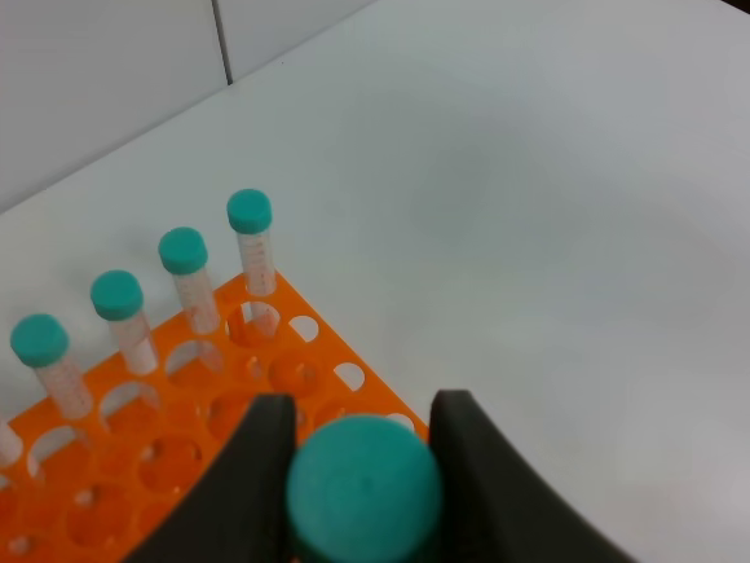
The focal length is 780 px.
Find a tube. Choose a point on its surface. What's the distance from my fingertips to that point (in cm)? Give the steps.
Where the fingertips would meet: at (364, 446), depth: about 12.4 cm
Tube: at (365, 492), depth: about 9.7 cm
Ahead = object depth - fingertip depth = 9.7 - 12.4 = -2.7 cm
Right of the fingertips: about -0.1 cm
Down from the fingertips: about -0.1 cm
Total distance = sqrt(ahead^2 + right^2 + down^2) = sqrt((-2.7)^2 + (-0.1)^2 + (-0.1)^2) = 2.7 cm
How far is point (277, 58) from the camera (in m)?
0.633
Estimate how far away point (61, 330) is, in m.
0.333
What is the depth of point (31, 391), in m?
0.446
